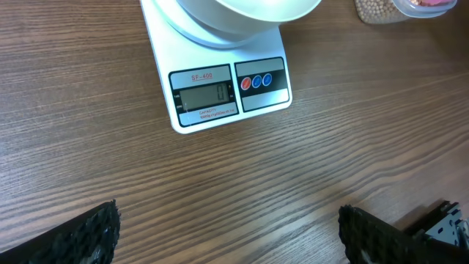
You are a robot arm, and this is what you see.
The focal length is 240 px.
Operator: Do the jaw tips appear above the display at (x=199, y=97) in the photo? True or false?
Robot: false
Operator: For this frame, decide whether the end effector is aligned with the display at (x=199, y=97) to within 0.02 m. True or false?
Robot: false
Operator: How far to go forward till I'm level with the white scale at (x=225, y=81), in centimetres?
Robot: 18.2 cm
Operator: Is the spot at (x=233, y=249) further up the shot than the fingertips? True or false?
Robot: false
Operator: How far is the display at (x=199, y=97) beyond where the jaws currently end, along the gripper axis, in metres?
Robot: 0.162 m
